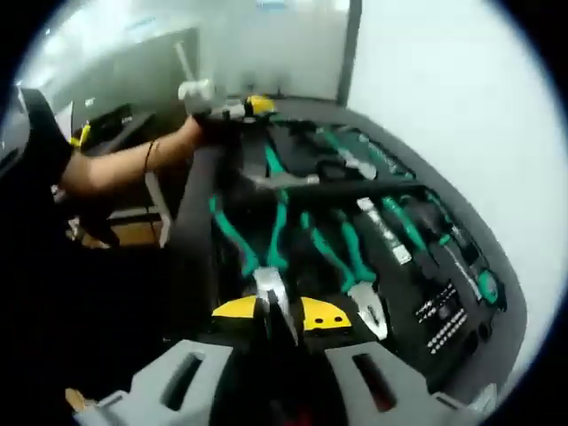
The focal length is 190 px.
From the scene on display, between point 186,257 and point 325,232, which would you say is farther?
point 325,232

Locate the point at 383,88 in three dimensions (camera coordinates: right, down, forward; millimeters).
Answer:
(446, -543, 600)

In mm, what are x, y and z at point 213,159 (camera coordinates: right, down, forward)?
(-110, -86, 281)

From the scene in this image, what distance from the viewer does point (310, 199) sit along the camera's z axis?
22.7cm

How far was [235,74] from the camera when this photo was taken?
718mm

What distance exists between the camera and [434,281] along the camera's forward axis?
0.482 ft

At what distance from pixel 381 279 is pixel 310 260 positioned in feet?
0.239

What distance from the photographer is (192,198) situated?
0.215 m

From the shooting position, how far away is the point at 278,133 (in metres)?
0.367

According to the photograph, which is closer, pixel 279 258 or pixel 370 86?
pixel 279 258

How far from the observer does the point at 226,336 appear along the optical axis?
0.063 metres

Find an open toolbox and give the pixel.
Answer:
(444, 293)

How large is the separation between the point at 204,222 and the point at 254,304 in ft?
0.403

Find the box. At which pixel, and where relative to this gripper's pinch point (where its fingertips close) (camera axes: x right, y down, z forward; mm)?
[232, 164], offset (-85, -127, 141)

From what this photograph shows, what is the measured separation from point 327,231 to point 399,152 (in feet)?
1.362

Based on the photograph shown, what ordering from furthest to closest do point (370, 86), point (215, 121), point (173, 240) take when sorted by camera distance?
point (370, 86)
point (215, 121)
point (173, 240)

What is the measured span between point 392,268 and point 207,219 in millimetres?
201

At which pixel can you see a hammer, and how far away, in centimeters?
[282,180], 24.8 centimeters

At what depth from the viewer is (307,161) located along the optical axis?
0.291m

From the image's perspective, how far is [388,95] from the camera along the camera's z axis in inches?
23.21
